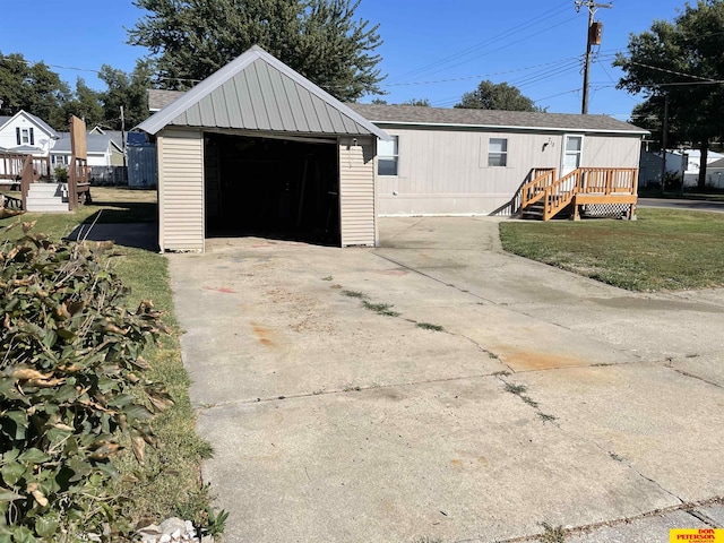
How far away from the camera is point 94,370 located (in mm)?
1859

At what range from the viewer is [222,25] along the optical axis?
1131 inches

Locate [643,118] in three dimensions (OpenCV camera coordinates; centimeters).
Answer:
(2758, -1504, 5597)

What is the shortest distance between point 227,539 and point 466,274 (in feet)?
24.0

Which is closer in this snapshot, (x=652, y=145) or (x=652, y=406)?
(x=652, y=406)

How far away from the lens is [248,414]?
374 cm

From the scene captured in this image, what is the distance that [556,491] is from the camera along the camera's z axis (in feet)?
9.60

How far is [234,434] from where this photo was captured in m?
3.44

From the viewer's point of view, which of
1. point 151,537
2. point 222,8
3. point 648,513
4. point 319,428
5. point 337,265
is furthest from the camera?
point 222,8

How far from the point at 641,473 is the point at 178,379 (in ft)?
10.2

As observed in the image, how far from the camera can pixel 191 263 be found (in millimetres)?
9633

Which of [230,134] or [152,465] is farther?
[230,134]

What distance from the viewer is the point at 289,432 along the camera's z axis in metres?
3.49

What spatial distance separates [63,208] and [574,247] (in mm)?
15487

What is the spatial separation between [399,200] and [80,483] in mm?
17343

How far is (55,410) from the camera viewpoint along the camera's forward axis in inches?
65.2

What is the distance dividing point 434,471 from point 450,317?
3.47 meters

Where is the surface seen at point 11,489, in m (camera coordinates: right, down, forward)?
(-1.00, 0.62, 1.63)

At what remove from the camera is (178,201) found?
34.5 ft

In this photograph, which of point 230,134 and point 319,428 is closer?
point 319,428

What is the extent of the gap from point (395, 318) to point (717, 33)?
41.2 metres

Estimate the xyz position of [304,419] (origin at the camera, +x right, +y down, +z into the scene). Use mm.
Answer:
(-369, 953, 3682)

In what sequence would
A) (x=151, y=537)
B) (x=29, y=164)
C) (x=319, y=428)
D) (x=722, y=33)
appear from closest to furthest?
1. (x=151, y=537)
2. (x=319, y=428)
3. (x=29, y=164)
4. (x=722, y=33)
